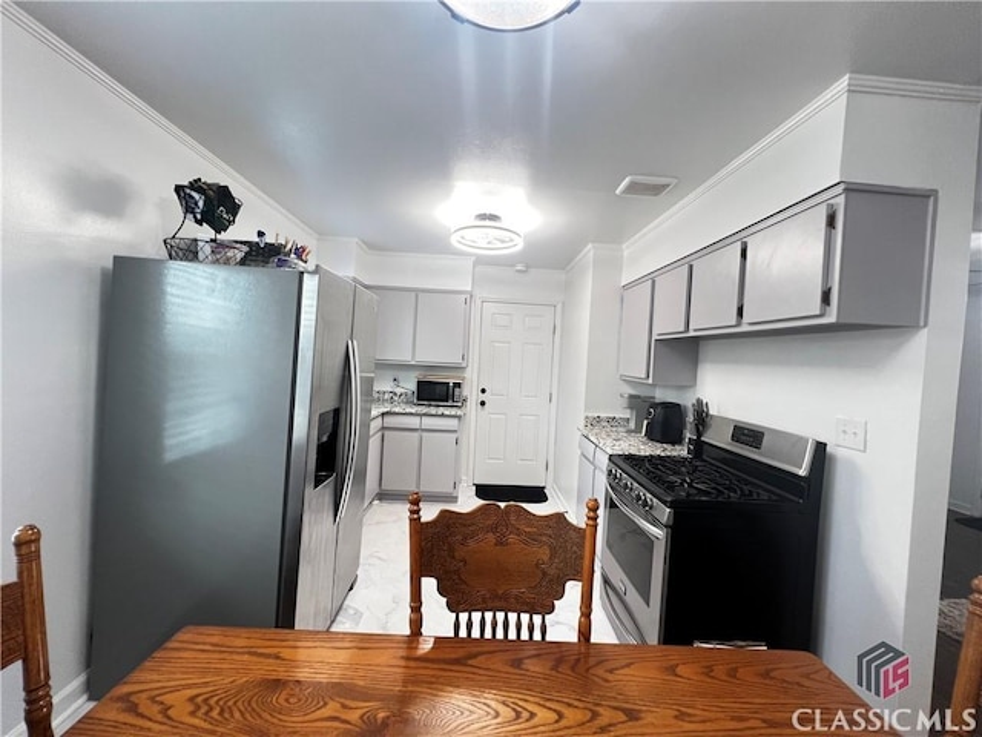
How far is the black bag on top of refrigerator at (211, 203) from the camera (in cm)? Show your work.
Edge pixels: (178, 203), (241, 203)
Real size ≈ 26.7 cm
Apparent size = 241 − 178 = 63 px
Focal length ≈ 450 px
Depth = focal length × real size / apparent size = 450 × 26.7 / 63 = 190.7 cm
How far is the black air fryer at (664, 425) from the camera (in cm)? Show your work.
Edge pixels: (665, 401), (665, 444)
Real size ≈ 29.6 cm
Apparent size = 444 − 401 = 43 px
Depth = focal length × real size / apparent size = 450 × 29.6 / 43 = 309.8 cm
